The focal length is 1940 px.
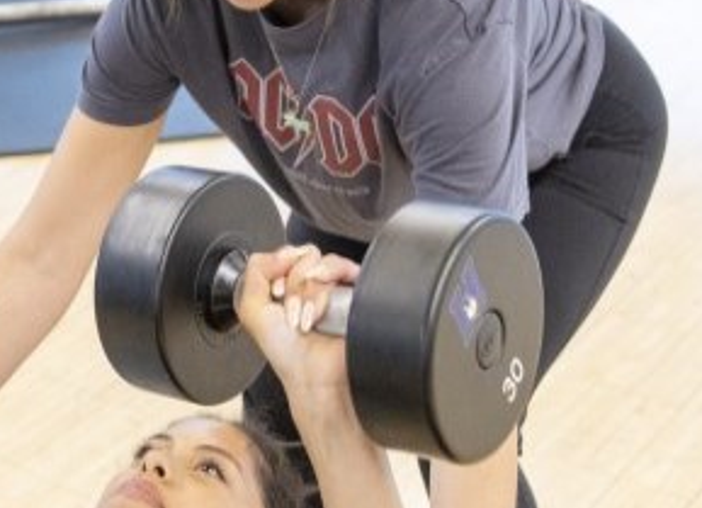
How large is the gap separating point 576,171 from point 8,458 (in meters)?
1.05

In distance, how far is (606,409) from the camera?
266 centimetres

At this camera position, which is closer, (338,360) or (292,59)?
(338,360)

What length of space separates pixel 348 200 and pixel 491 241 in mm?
428

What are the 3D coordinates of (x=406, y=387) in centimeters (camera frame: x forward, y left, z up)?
(116, -3, -8)

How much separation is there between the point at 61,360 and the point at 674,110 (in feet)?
4.63

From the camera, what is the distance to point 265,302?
51.4 inches

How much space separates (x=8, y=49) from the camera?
3879 mm

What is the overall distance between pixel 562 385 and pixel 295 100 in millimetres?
1253

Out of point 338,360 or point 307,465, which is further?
point 307,465

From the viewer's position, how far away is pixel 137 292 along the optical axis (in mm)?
1343

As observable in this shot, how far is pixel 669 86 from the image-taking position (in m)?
3.76

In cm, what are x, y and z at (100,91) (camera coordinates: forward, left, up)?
(168, 22, 14)

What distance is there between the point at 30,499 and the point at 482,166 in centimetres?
116

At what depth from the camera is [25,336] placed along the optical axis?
5.66 feet

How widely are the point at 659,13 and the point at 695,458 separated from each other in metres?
1.80

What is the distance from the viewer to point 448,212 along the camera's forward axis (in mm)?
1223

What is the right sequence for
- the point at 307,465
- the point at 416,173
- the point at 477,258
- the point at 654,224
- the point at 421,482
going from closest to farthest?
the point at 477,258, the point at 416,173, the point at 307,465, the point at 421,482, the point at 654,224

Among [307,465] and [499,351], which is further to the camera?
[307,465]

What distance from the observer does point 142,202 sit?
4.45ft

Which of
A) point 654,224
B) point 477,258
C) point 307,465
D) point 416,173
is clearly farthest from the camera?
point 654,224

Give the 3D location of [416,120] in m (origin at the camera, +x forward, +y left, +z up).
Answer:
(1.46, -0.05, 0.10)

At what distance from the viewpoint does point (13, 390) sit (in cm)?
269
